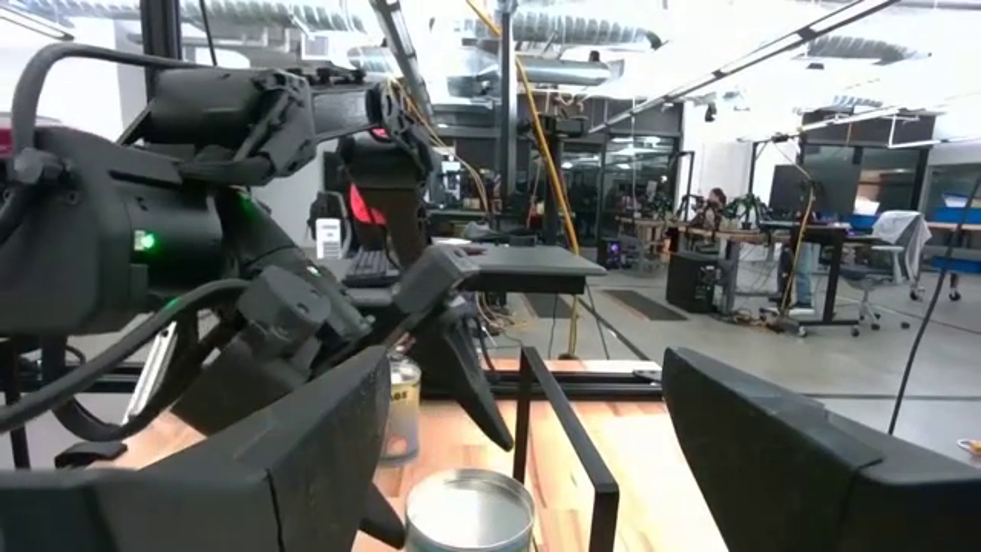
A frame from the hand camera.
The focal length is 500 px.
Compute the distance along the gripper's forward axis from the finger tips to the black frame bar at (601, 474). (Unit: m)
That'd be 0.077 m.
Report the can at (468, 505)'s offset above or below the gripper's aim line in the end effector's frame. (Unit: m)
Move the gripper 0.152 m down.
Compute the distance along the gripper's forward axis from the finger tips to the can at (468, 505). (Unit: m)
That'd be 0.111 m.
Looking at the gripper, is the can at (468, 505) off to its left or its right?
Left.
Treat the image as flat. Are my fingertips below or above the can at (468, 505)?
The fingertips appear above the can at (468, 505) in the image.
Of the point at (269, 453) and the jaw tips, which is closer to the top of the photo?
The jaw tips are closer to the top edge than the point at (269, 453).
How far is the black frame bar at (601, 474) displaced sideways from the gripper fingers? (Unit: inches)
1.6 in right, roughly.
